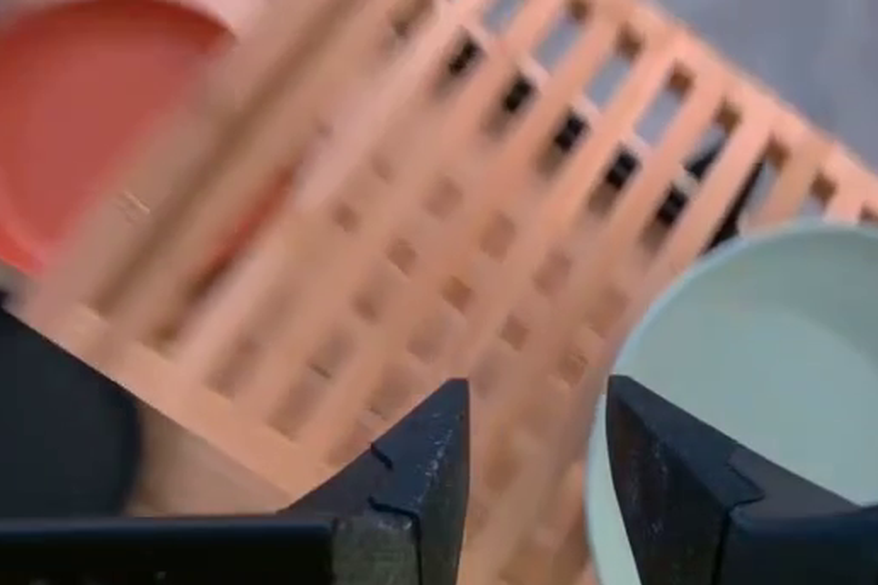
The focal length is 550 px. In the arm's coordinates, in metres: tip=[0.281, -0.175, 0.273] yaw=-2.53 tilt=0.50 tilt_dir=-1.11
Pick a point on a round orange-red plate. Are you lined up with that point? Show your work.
Round orange-red plate: pixel (65, 84)
Going straight down, the gripper lands at: (493, 391)
Offset right in the picture: about -0.270 m
Offset up in the picture: about 0.198 m
Picture right, in the arm's axes = (cos(yaw), sin(yaw)) = (cos(-2.53), sin(-2.53)) = (-0.819, -0.574)
Picture up, in the arm's axes = (-sin(yaw), cos(yaw)) = (0.574, -0.819)
Move = offset right * picture right + offset up * picture up = -0.270 * (-0.819, -0.574) + 0.198 * (0.574, -0.819) = (0.335, -0.007) m
Goal = tip + move = (0.281, -0.175) + (0.335, -0.007) = (0.616, -0.182) m
Distance to move = sqrt(0.335^2 + (-0.007)^2) = 0.335 m
Lined up (within 0.02 m)? 0.335 >= 0.02, so no
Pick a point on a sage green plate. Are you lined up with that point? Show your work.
Sage green plate: pixel (826, 340)
Going straight down, the gripper lands at: (493, 391)
Offset right in the picture: about 0.141 m
Offset up in the picture: about 0.021 m
Picture right, in the arm's axes = (cos(yaw), sin(yaw)) = (cos(-2.53), sin(-2.53)) = (-0.819, -0.574)
Picture up, in the arm's axes = (-sin(yaw), cos(yaw)) = (0.574, -0.819)
Move = offset right * picture right + offset up * picture up = 0.141 * (-0.819, -0.574) + 0.021 * (0.574, -0.819) = (-0.103, -0.098) m
Goal = tip + move = (0.281, -0.175) + (-0.103, -0.098) = (0.178, -0.273) m
Distance to move = sqrt((-0.103)^2 + (-0.098)^2) = 0.142 m
Lined up (within 0.02 m)? 0.142 >= 0.02, so no
